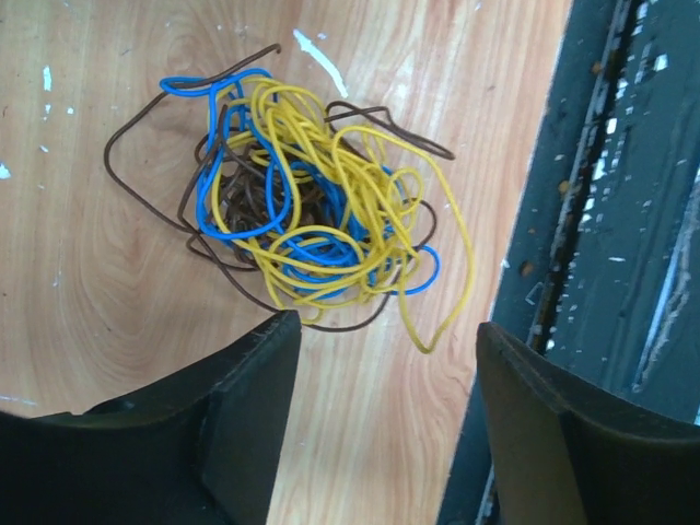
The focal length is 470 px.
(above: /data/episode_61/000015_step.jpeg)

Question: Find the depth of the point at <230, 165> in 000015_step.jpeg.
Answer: About 18.0 cm from the camera.

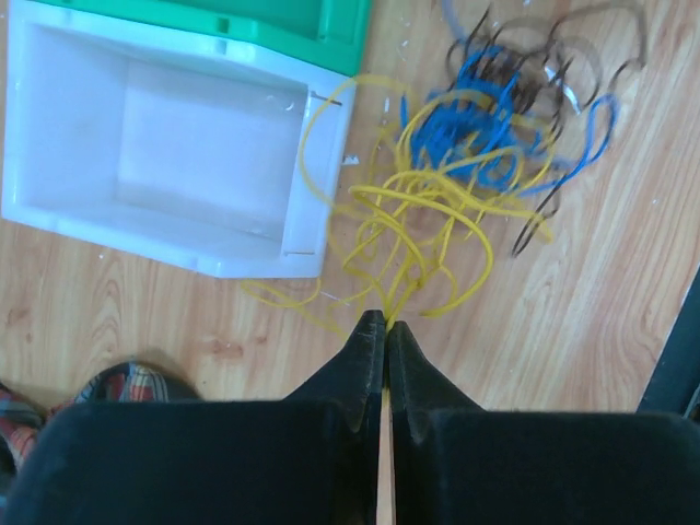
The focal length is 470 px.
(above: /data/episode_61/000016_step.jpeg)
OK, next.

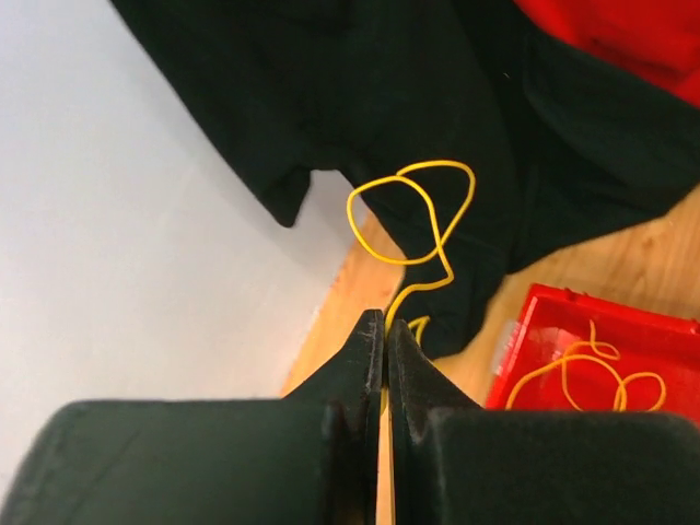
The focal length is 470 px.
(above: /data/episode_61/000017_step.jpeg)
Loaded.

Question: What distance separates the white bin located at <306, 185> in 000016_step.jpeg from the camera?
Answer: 27.8 cm or so.

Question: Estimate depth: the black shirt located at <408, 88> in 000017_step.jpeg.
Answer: The camera is 35.0 cm from the black shirt located at <408, 88> in 000017_step.jpeg.

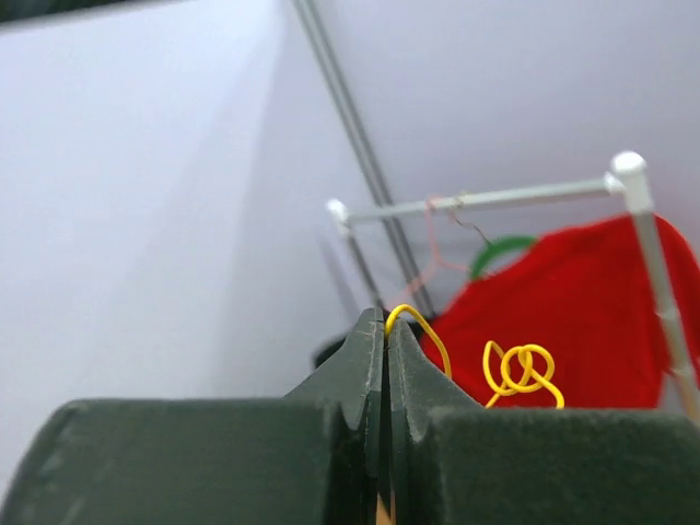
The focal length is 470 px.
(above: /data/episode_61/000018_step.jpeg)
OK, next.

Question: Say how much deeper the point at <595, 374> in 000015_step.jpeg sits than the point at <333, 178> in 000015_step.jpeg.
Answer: The point at <595, 374> in 000015_step.jpeg is 8.1 cm farther back.

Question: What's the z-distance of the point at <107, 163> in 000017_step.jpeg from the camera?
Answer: I'd say 41.2 cm.

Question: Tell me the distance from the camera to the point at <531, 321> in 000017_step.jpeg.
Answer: 36.3 cm or so.

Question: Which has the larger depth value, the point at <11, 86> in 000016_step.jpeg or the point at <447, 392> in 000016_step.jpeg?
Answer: Looks like the point at <11, 86> in 000016_step.jpeg.

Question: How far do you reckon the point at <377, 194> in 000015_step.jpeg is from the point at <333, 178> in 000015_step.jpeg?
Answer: Roughly 1.8 cm.

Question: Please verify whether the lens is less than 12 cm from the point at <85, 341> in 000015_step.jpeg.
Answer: no

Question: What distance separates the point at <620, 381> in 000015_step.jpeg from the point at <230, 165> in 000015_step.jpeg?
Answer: Somewhere around 24.2 cm.

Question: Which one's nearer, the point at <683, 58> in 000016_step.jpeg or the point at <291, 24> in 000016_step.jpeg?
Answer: Pretty sure it's the point at <683, 58> in 000016_step.jpeg.

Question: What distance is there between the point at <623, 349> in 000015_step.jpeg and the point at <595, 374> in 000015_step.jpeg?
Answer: approx 2.2 cm

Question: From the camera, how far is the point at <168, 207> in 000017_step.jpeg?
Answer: It's 45.6 cm away.

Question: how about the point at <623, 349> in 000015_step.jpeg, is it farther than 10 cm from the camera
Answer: yes

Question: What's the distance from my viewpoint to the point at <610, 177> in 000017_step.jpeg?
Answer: Somewhere near 39.4 cm.

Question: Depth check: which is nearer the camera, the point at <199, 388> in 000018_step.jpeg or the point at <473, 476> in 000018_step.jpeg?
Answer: The point at <473, 476> in 000018_step.jpeg is in front.

